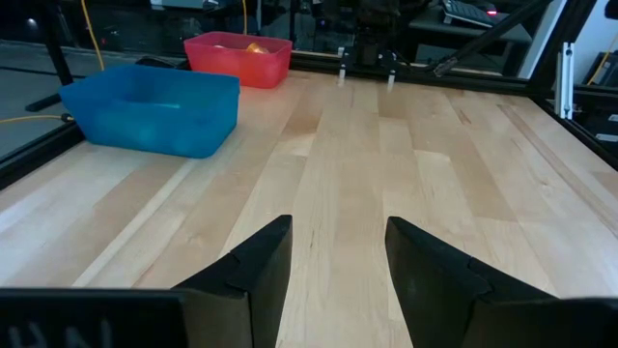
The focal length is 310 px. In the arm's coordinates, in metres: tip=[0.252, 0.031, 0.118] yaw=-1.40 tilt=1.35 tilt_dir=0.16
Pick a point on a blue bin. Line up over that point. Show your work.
Blue bin: at (161, 110)
Going straight down, the gripper lands: below the image
Offset right in the image ≈ -0.174 m
Offset up in the image ≈ 0.248 m
Image right, in the arm's axes = (cos(yaw), sin(yaw)) = (cos(-1.40), sin(-1.40)) = (0.170, -0.985)
Image up, in the arm's axes = (-sin(yaw), cos(yaw)) = (0.985, 0.170)
Move = offset right × image right + offset up × image up = -0.174 × (0.170, -0.985) + 0.248 × (0.985, 0.170) = (0.215, 0.214) m
Target = tip + move = (0.252, 0.031) + (0.215, 0.214) = (0.467, 0.245) m
Distance to move = √(0.215² + 0.214²) = 0.303 m
Already lined up (within 0.02 m)? 0.303 ≥ 0.02, so no
